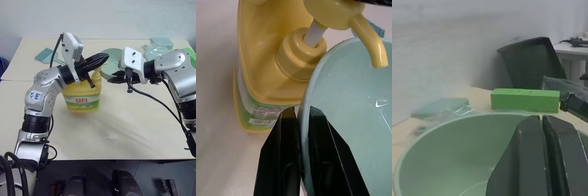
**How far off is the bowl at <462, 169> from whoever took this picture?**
It's 205 millimeters away.

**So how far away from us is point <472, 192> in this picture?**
Depth: 202 millimeters.

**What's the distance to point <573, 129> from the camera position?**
Depth: 76 millimeters.

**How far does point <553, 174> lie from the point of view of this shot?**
I'd estimate 62 millimeters.

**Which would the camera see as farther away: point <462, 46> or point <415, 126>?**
It's point <462, 46>.

